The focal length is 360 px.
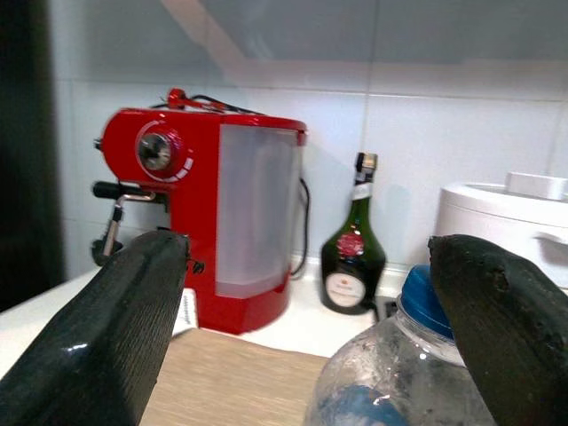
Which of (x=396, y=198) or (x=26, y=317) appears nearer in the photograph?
(x=26, y=317)

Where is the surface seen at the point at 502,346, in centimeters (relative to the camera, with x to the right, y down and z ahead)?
(4.3, 2.7, 6.9)

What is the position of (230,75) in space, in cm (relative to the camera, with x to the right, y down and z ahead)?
(-9.3, -23.2, 62.7)

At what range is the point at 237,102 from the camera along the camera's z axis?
632mm

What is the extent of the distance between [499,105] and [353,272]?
0.34m

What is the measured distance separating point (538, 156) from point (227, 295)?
1.687 ft

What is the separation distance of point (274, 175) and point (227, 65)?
287mm

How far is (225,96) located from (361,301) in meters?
0.41

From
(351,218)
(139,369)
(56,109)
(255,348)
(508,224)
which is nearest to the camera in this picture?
(139,369)

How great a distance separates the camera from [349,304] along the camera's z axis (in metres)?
0.53

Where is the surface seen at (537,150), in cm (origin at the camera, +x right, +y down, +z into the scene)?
(39.4, -8.9, 55.2)

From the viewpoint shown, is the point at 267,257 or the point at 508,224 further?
the point at 267,257

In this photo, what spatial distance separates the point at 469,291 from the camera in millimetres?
80

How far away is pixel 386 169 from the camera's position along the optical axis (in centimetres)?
59.8

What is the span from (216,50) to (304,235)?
0.36m

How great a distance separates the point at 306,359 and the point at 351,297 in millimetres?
138

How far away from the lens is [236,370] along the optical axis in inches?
15.25

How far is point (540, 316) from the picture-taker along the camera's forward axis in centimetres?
6.1

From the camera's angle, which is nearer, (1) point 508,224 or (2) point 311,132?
(1) point 508,224

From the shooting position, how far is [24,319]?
1.510 ft

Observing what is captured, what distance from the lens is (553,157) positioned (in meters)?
0.55

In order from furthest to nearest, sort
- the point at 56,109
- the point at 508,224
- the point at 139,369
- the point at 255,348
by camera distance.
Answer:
the point at 56,109 → the point at 255,348 → the point at 508,224 → the point at 139,369

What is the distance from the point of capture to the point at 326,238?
0.64 meters
